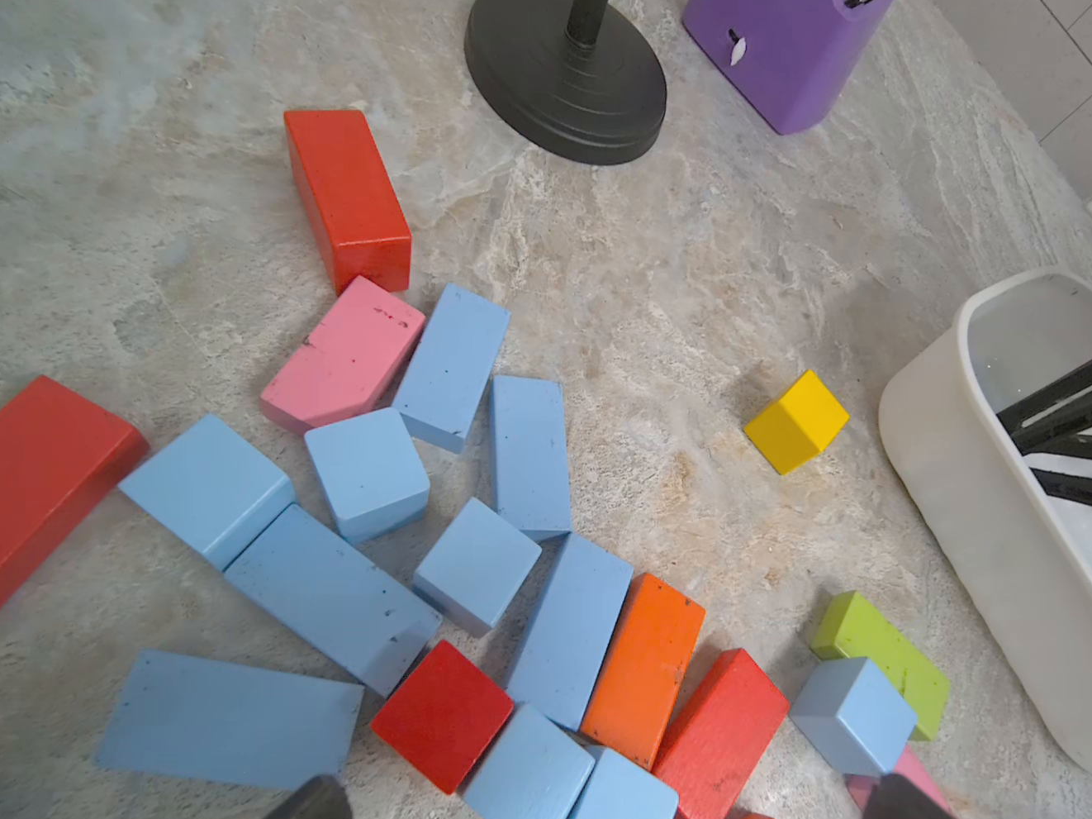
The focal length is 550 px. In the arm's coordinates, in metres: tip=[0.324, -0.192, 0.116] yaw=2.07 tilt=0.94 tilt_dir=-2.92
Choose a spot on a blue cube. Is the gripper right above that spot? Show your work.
Blue cube: pixel (366, 459)
Spot straight below the gripper: (521, 773)
Error right in the picture ≈ -0.054 m
Error up in the picture ≈ 0.082 m
Picture right, in the arm's axes = (cos(yaw), sin(yaw)) = (cos(2.07), sin(2.07)) = (-0.479, 0.878)
Picture up, in the arm's axes = (-sin(yaw), cos(yaw)) = (-0.878, -0.479)
Move = error right × picture right + error up × picture up = -0.054 × (-0.479, 0.878) + 0.082 × (-0.878, -0.479) = (-0.046, -0.087) m
Goal = tip + move = (0.324, -0.192) + (-0.046, -0.087) = (0.278, -0.279) m
Length of the move = √((-0.046)² + (-0.087)²) = 0.098 m
Lined up (within 0.02 m)? 0.098 ≥ 0.02, so no
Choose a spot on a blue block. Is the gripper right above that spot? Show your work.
Blue block: pixel (206, 487)
Spot straight below the gripper: (521, 773)
Error right in the picture ≈ -0.092 m
Error up in the picture ≈ 0.069 m
Picture right, in the arm's axes = (cos(yaw), sin(yaw)) = (cos(2.07), sin(2.07)) = (-0.479, 0.878)
Picture up, in the arm's axes = (-sin(yaw), cos(yaw)) = (-0.878, -0.479)
Move = error right × picture right + error up × picture up = -0.092 × (-0.479, 0.878) + 0.069 × (-0.878, -0.479) = (-0.017, -0.114) m
Goal = tip + move = (0.324, -0.192) + (-0.017, -0.114) = (0.307, -0.306) m
Length of the move = √((-0.017)² + (-0.114)²) = 0.115 m
Lined up (within 0.02 m)? 0.115 ≥ 0.02, so no
